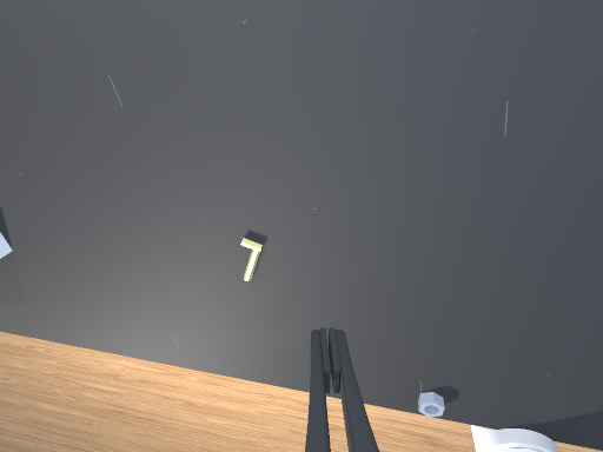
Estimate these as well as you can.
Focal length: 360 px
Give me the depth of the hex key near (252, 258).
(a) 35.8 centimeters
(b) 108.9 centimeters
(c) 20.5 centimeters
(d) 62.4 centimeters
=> a
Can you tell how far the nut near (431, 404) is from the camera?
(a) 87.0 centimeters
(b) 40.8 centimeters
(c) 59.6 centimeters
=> b
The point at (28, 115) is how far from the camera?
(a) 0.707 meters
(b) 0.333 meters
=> b
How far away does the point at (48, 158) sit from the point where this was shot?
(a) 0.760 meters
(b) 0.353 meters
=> b
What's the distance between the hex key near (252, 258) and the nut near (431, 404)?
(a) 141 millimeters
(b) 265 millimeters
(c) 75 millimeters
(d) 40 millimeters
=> b
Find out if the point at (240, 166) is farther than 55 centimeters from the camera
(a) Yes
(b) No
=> b
